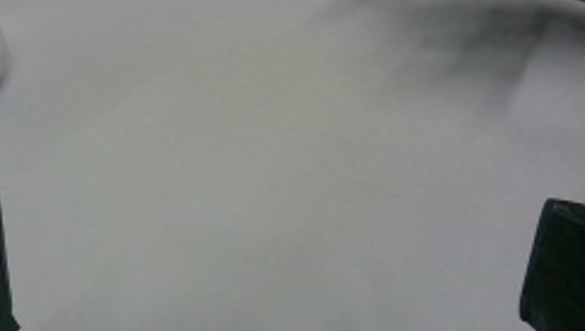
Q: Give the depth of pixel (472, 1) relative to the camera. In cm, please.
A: 41.6 centimetres or so.
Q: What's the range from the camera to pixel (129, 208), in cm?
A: Around 21.8 centimetres.
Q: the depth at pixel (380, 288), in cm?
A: It's roughly 20.7 centimetres from the lens.
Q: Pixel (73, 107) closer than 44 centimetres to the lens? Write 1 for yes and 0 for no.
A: 1
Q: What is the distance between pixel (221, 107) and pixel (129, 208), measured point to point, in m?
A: It comes to 0.086 metres.
